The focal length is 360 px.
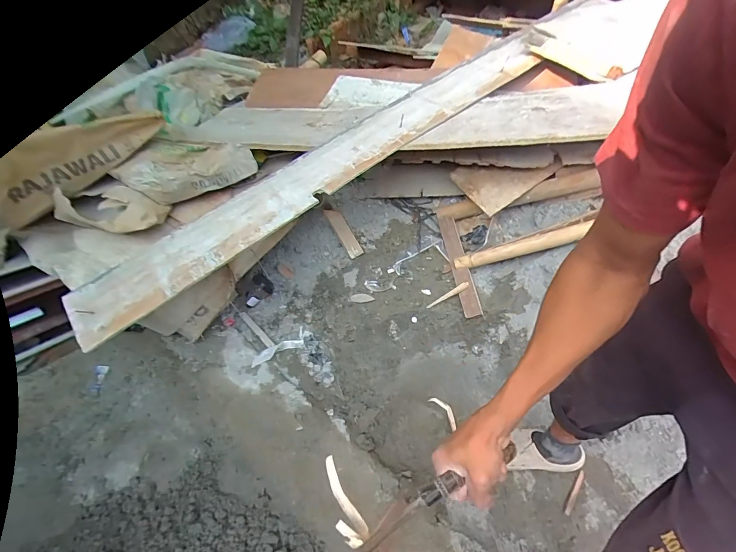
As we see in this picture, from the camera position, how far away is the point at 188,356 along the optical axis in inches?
44.84

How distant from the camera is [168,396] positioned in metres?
1.122

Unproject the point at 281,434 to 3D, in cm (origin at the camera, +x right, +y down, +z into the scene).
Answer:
(-24.0, 43.6, 100.2)

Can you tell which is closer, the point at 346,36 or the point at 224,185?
the point at 224,185

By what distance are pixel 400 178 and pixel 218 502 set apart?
123.5 centimetres

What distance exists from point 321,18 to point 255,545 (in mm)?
2399

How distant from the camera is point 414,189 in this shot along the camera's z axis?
144.6 centimetres

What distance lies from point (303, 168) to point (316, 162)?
4.6cm

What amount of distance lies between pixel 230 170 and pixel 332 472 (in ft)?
3.207

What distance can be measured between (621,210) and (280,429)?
96.8cm

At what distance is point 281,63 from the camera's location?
1.957 m

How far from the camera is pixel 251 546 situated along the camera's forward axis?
0.889m

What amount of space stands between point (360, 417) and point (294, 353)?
0.305 meters

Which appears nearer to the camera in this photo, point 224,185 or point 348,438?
point 348,438

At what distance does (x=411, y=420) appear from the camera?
1113mm

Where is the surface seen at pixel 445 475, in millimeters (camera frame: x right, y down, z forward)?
(98, 252, 458)

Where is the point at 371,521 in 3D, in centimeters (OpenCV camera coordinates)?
(0.8, 58.8, 86.8)

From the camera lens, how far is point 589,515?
96.7 cm

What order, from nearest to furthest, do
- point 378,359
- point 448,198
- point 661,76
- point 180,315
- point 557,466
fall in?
1. point 661,76
2. point 557,466
3. point 180,315
4. point 378,359
5. point 448,198

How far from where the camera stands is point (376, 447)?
1047mm

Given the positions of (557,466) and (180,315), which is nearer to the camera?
(557,466)

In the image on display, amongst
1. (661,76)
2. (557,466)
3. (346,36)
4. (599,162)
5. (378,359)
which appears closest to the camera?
(661,76)

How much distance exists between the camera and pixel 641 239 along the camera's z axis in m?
0.333
